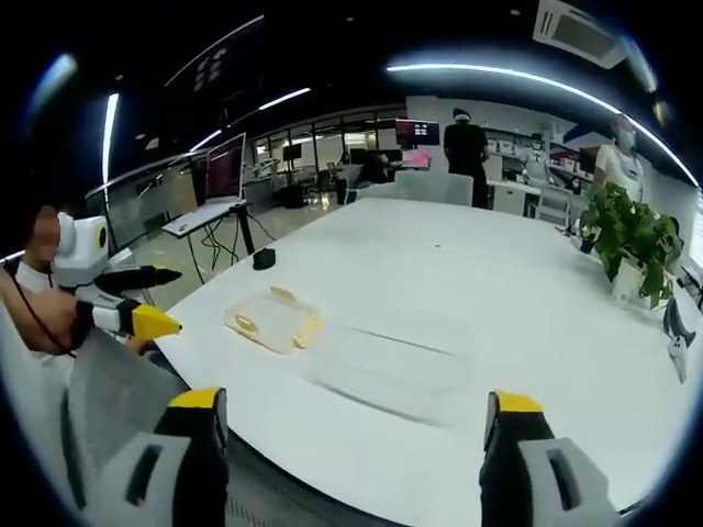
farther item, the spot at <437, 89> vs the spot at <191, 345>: The spot at <437, 89>
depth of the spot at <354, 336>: 0.34 m
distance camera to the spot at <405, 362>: 0.28 m
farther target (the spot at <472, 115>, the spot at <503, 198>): The spot at <472, 115>
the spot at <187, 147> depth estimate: 3.88 m
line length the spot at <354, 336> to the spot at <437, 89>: 5.20 m
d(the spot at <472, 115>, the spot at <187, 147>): 6.49 m
